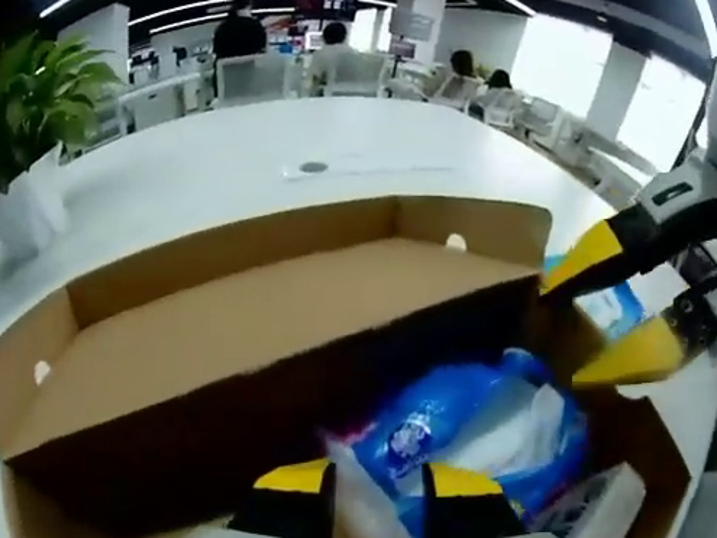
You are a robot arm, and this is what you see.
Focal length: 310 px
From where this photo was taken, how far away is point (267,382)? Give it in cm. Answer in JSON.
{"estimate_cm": 9.7}
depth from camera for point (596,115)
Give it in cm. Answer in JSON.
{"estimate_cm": 298.6}
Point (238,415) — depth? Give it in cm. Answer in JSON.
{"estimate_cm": 9.9}
